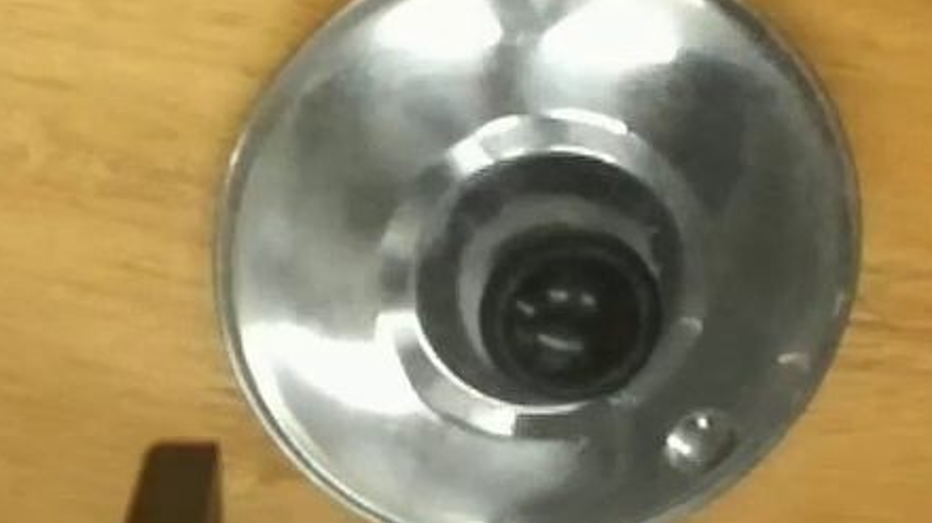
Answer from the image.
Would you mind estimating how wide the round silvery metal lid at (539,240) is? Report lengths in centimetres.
9.5 centimetres
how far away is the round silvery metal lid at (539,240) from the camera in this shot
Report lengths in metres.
0.227 metres
